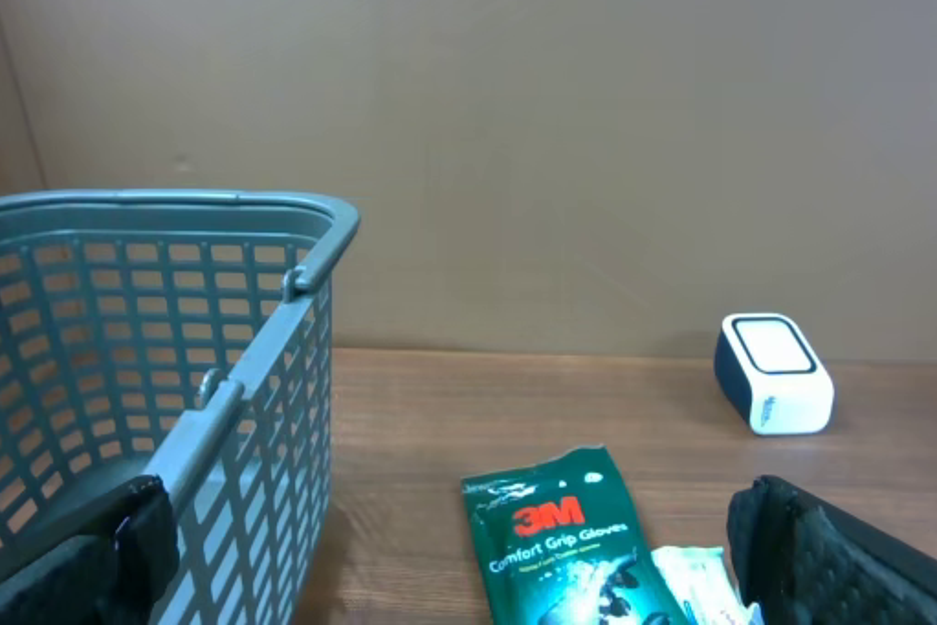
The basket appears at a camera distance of 50.8 cm.
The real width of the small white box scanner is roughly 10.4 cm.
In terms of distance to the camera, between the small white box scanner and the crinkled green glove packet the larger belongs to the small white box scanner.
